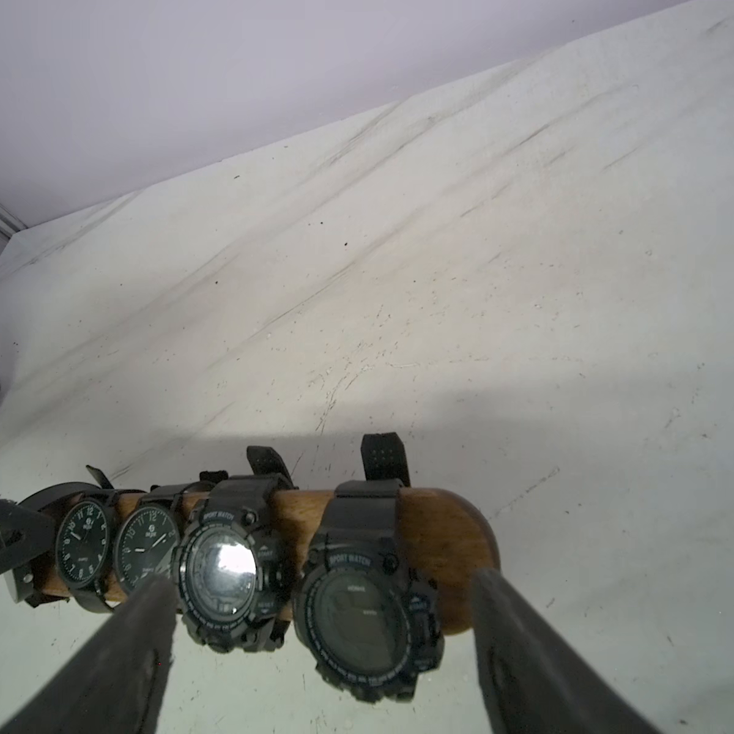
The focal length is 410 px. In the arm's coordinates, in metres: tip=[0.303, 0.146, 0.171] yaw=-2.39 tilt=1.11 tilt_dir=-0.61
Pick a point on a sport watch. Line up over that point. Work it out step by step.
Sport watch: at (364, 608)
Where the gripper would land: (374, 612)
Offset right in the image: about -0.004 m
Offset up in the image: about 0.001 m
Image right, in the arm's axes = (cos(yaw), sin(yaw)) = (cos(-2.39), sin(-2.39)) = (-0.731, -0.683)
Image up, in the arm's axes = (-sin(yaw), cos(yaw)) = (0.683, -0.731)
Move = offset right * image right + offset up * image up = -0.004 * (-0.731, -0.683) + 0.001 * (0.683, -0.731) = (0.004, 0.002) m
New position = tip + move = (0.303, 0.146) + (0.004, 0.002) = (0.307, 0.148) m
Length of the move = sqrt(0.004^2 + 0.002^2) = 0.004 m
Already lined up (within 0.02 m)? 0.004 < 0.02, so yes
